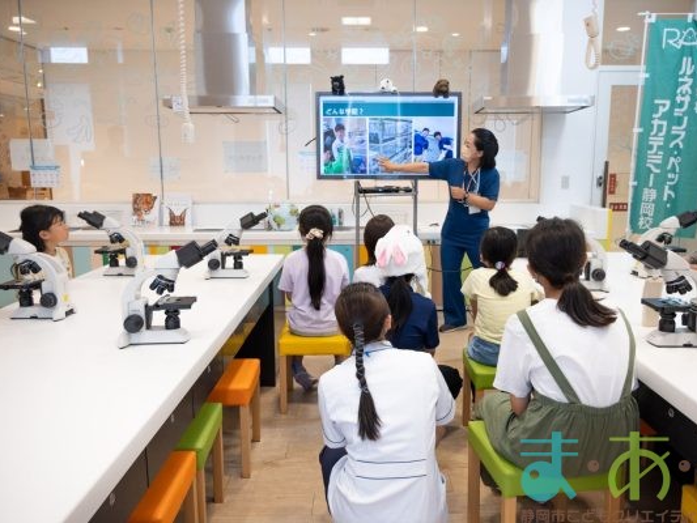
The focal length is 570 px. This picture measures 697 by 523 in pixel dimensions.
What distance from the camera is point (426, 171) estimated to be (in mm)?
4228

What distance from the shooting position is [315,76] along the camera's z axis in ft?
17.2

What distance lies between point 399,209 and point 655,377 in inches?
151

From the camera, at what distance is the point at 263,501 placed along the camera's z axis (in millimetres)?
2301

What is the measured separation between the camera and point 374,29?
5.18 m

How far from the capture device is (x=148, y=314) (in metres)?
1.86

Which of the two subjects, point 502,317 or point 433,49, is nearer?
point 502,317

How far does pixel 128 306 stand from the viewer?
184 centimetres

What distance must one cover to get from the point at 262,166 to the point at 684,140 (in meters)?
3.76

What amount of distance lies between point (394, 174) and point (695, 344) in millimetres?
2758

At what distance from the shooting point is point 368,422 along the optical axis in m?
1.41

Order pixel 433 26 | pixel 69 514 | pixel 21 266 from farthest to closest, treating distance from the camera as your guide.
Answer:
pixel 433 26 > pixel 21 266 > pixel 69 514

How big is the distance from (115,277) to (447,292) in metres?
2.42

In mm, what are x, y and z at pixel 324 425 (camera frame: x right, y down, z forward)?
(-63, 444, 1533)

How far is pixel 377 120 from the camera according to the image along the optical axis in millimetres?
4304

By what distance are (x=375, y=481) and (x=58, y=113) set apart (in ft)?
17.0

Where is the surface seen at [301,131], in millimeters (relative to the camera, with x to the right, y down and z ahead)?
(-442, -1228, 5354)

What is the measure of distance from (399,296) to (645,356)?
0.93m

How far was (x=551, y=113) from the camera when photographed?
5.10 metres

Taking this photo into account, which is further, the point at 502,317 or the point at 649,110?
the point at 649,110

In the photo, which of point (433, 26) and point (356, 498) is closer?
point (356, 498)

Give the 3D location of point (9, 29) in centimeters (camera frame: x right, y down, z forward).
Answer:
(-308, -211, 524)

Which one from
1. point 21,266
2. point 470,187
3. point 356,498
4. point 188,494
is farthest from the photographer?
point 470,187
